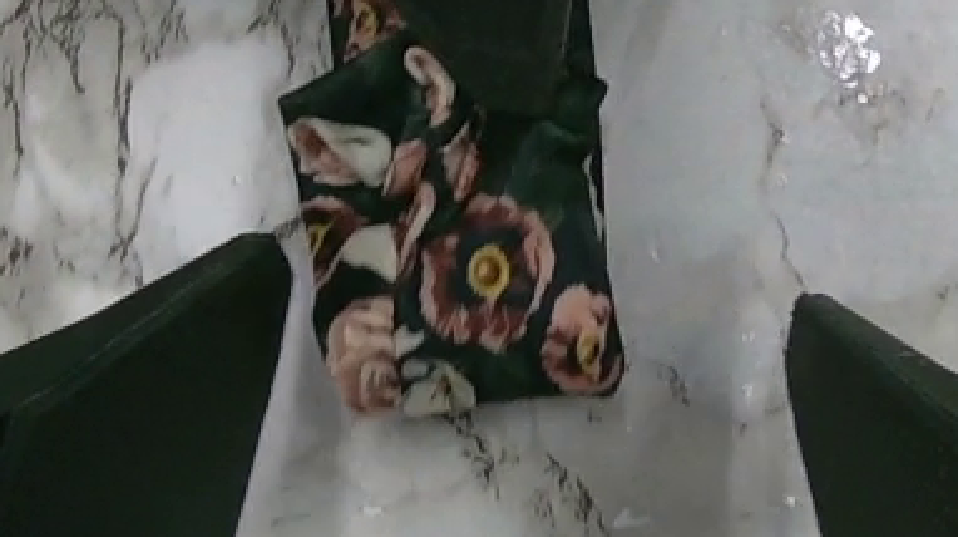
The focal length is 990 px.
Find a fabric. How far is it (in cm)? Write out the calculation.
Location: (447, 212)
Endpoints: (300, 186), (597, 163)
Size in the image = √((597 - 300)² + (186 - 163)²) = 298 px
Physical size ≈ 4.9 cm
Depth = focal length × physical size / size in the image = 990 × 4.9 / 298 = 16.3 cm
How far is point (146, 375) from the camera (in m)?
0.110
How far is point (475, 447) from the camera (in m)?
0.177
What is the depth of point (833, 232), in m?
0.179
